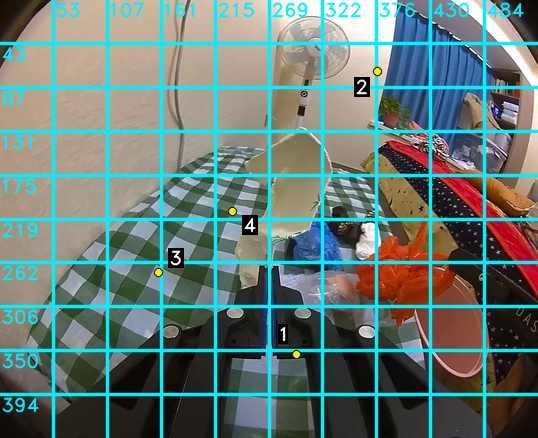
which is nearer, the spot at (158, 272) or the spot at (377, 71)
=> the spot at (158, 272)
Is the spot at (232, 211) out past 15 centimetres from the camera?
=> yes
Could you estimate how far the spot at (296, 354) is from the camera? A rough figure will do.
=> 6 centimetres
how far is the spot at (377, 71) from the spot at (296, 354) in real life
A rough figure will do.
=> 178 centimetres
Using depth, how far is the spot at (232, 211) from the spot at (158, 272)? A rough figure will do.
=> 16 centimetres
